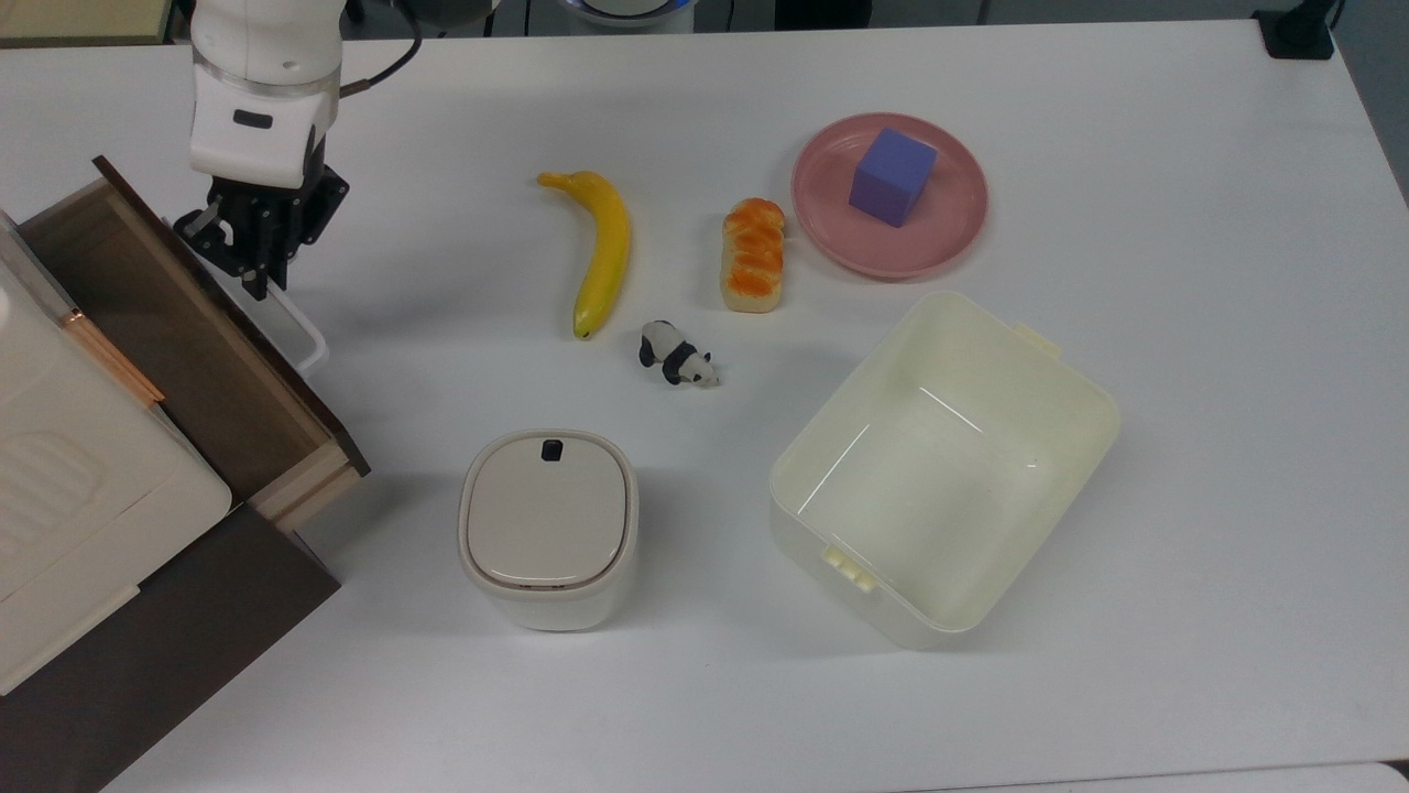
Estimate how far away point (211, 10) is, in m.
0.558
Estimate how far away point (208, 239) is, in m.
0.680
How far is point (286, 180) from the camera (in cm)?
59.5
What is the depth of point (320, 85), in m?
0.611
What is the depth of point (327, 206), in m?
0.753
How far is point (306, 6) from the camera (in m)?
0.558
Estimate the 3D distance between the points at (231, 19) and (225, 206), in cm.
15.7
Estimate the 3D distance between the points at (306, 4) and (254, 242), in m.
0.218
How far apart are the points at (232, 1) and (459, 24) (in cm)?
15.0
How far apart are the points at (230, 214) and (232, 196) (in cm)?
1.4
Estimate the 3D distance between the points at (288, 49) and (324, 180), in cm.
17.4
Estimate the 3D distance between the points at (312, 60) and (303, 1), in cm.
4.4
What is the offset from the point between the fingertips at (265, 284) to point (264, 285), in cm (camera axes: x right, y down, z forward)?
0.7, 0.3, -1.7
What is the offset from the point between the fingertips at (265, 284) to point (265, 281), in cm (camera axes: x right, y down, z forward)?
1.0, 0.0, -2.2
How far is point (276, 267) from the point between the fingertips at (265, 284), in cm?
2.5
